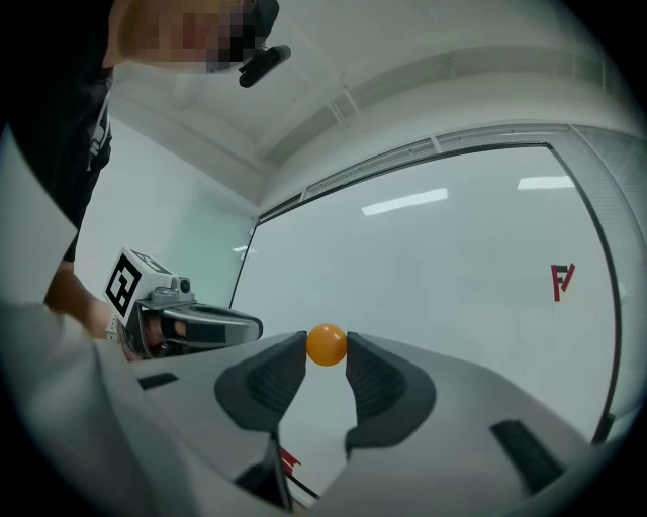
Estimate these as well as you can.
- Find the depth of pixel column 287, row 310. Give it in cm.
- Approx. 41.5cm
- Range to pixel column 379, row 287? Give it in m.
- Approx. 0.281m
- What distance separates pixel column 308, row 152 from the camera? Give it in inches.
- Approx. 70.5in
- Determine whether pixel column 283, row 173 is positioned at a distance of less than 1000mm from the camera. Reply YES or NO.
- NO
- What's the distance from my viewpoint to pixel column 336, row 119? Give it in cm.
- Approx. 163.8cm
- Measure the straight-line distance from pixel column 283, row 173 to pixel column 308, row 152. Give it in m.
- Approx. 0.485m
